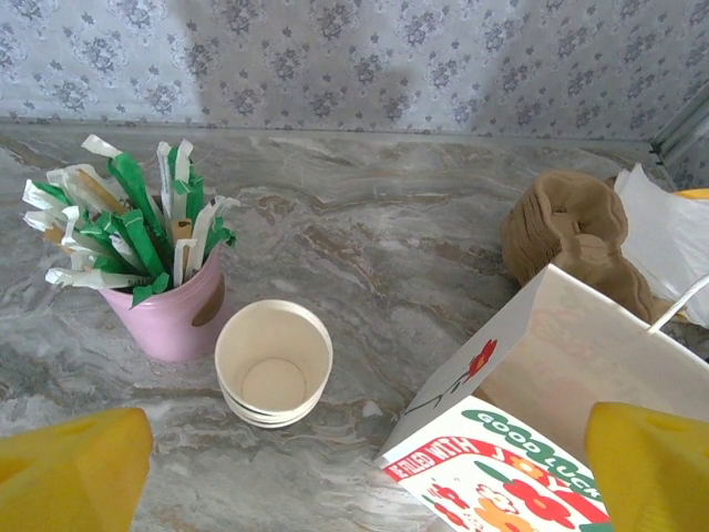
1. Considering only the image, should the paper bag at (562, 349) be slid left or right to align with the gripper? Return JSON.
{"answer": "left"}
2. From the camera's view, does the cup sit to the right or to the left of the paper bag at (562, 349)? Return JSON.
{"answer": "left"}
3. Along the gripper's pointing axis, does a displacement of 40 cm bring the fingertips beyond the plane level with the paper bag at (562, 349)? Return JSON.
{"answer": true}
